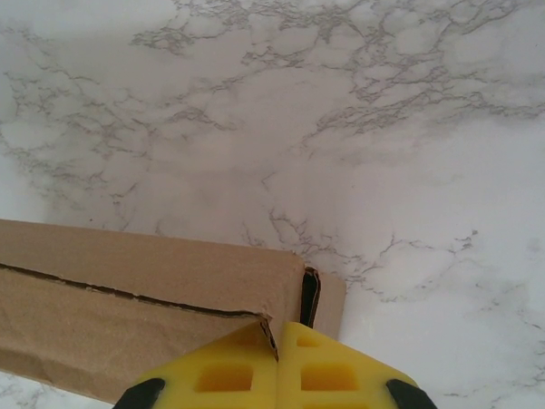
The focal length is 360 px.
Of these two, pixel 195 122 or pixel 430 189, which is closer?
pixel 430 189

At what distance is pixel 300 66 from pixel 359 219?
133 millimetres

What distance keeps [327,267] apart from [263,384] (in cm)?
20.8

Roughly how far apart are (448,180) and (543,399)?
5.89 inches

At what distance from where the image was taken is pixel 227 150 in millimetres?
297

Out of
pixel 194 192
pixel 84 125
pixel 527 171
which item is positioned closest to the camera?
pixel 527 171

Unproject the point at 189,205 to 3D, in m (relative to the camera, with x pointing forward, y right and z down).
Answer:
(0.300, -0.070, 0.001)

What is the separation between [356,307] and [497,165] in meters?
0.14

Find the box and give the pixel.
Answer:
(121, 321)

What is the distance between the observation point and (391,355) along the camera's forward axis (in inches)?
9.71

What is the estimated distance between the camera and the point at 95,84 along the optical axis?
0.34 meters

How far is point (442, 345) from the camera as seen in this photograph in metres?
0.24

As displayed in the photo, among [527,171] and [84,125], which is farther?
[84,125]

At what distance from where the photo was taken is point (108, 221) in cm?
32.0

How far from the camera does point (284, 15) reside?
0.30 meters

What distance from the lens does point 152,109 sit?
0.32 meters

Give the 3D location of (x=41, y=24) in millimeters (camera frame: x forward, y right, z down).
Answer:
(369, -240, -186)

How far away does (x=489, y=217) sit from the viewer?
241 mm
